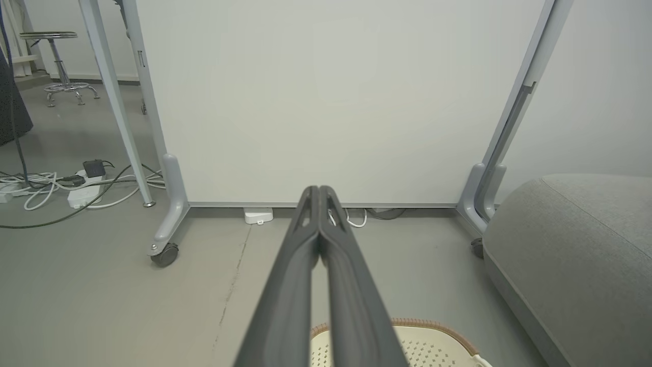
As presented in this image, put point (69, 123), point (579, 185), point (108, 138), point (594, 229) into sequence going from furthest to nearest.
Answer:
point (69, 123)
point (108, 138)
point (579, 185)
point (594, 229)

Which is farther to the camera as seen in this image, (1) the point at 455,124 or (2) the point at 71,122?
(2) the point at 71,122

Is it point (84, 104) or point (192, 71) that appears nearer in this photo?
point (192, 71)

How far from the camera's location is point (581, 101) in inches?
28.00

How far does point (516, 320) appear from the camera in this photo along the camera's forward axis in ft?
1.920

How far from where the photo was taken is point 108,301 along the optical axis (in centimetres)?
56.0

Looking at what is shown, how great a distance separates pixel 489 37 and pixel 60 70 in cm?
314.2

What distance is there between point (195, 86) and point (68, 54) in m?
2.996

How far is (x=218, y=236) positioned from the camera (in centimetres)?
76.6

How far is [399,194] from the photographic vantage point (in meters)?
0.836

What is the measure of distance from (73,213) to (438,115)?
1.211 metres

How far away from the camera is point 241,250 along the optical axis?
2.390 feet

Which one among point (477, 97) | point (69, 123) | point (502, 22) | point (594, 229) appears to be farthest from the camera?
point (69, 123)

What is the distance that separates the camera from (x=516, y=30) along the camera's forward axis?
1.991ft

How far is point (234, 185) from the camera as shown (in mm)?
767

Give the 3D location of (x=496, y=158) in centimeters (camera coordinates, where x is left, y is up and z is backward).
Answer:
(-55.2, 5.6, -79.6)

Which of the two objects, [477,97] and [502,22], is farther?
[477,97]

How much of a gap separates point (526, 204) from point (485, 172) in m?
0.320

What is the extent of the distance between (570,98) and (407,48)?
53.2 centimetres

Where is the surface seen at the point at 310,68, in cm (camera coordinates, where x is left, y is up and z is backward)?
(3.9, 26.5, -61.7)

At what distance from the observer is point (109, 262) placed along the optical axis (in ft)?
2.141

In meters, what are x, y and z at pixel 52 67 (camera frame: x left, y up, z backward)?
(2.649, 1.050, -2.249)

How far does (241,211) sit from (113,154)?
870 mm
